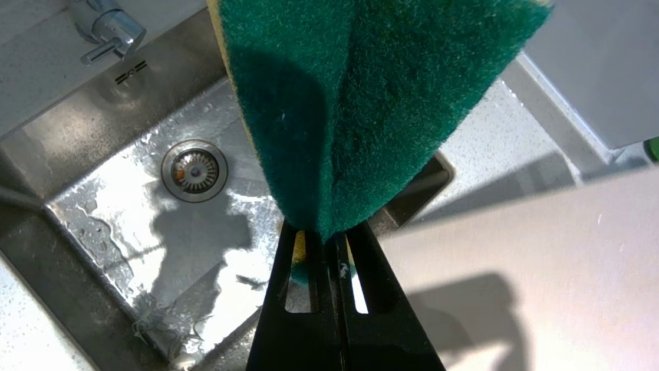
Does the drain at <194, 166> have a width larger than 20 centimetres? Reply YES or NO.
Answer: NO
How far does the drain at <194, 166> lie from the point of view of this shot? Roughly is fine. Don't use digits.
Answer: seventy-one centimetres
